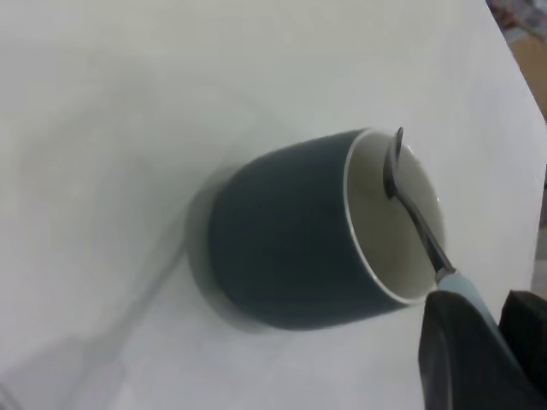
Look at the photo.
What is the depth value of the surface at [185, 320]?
I'd estimate 25.3 centimeters.
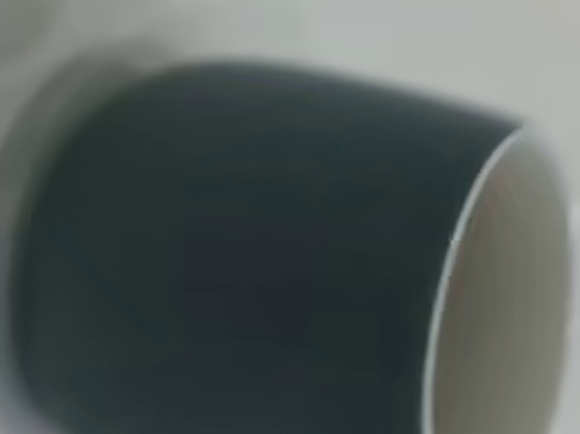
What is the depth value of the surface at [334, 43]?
I'd estimate 37.7 centimeters.
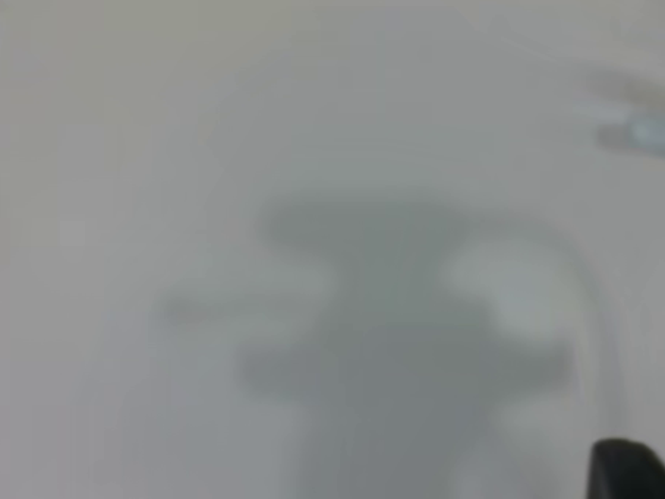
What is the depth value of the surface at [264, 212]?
I'd estimate 46.7 centimeters.
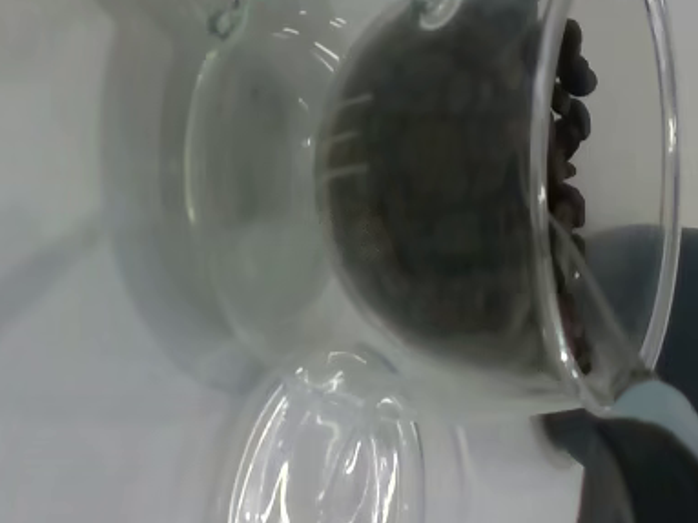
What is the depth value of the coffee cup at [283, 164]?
I'd estimate 25.5 centimeters.
